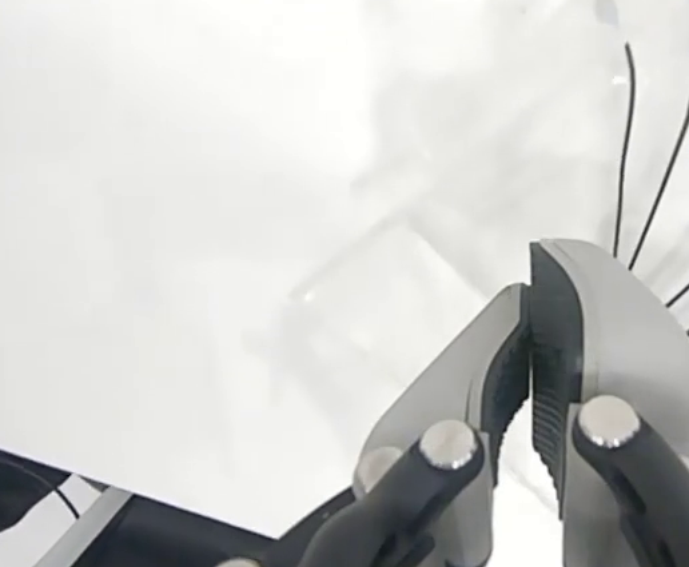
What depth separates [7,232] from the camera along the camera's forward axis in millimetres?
189

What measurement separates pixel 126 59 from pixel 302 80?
0.038 metres

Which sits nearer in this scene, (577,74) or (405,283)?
(577,74)

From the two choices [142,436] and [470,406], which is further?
[142,436]

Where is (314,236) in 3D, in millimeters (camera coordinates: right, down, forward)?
(-5, -12, 159)

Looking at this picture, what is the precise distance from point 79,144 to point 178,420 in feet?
0.317

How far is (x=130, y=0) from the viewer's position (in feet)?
0.453

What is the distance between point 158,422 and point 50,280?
58mm

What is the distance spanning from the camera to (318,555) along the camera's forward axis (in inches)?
2.98

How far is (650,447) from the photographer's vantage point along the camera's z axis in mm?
73

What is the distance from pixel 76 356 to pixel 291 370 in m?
0.067

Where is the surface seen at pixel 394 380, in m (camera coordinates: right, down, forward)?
(0.017, 0.029, 0.181)

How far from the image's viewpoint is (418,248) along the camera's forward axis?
15.1cm

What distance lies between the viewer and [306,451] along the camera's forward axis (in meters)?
0.214

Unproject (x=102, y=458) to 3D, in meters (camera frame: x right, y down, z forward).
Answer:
(-0.078, 0.062, 0.247)

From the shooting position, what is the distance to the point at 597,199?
12.6cm

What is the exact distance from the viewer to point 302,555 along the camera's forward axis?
0.080m

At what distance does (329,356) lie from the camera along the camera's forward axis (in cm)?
18.4

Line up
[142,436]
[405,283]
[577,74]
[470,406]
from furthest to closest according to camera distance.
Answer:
1. [142,436]
2. [405,283]
3. [577,74]
4. [470,406]

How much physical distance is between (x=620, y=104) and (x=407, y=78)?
0.147 feet

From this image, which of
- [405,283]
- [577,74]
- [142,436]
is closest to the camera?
[577,74]

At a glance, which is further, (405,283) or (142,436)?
(142,436)

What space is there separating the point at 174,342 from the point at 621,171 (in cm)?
13.8
